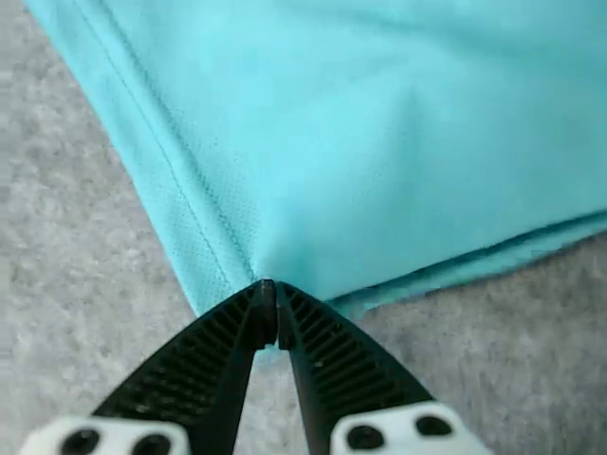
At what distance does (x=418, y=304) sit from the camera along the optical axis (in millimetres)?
128

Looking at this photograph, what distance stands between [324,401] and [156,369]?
0.036m

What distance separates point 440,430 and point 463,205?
2.49 inches

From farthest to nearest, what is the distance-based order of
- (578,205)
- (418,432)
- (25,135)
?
(25,135) > (578,205) > (418,432)

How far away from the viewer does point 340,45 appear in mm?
122

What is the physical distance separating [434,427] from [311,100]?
89mm

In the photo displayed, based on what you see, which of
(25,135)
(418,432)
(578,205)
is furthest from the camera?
(25,135)

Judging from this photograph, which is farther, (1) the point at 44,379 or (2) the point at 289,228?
(1) the point at 44,379

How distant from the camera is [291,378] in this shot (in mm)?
140

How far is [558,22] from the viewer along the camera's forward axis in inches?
4.41

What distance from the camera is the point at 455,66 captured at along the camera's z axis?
116 mm

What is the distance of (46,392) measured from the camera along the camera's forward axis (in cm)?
16.3

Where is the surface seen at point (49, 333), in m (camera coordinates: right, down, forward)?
(-0.088, 0.040, 0.158)

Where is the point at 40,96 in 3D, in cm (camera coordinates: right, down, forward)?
(-8.4, -4.2, 14.4)

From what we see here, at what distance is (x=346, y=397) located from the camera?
0.274 ft

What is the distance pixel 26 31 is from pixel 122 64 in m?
0.038

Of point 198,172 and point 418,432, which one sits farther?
point 198,172

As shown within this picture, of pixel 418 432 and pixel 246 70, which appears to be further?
pixel 246 70

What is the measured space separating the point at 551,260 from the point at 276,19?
10.3 cm

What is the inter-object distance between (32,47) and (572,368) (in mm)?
193

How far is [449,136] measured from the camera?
0.386 ft

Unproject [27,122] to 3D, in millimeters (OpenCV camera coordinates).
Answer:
(-90, -34, 147)

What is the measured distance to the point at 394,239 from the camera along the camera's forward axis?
123 millimetres
